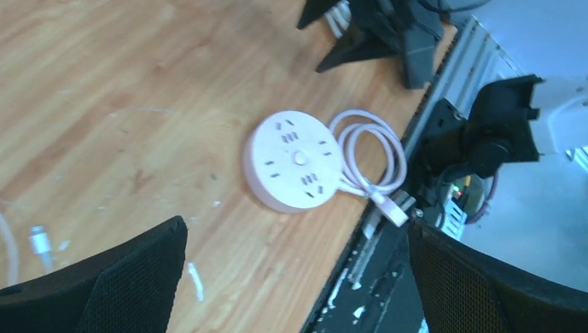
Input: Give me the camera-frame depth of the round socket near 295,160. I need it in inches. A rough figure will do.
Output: 14 inches
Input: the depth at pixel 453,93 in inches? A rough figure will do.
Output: 22 inches
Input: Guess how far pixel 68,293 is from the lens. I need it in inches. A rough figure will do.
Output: 3 inches
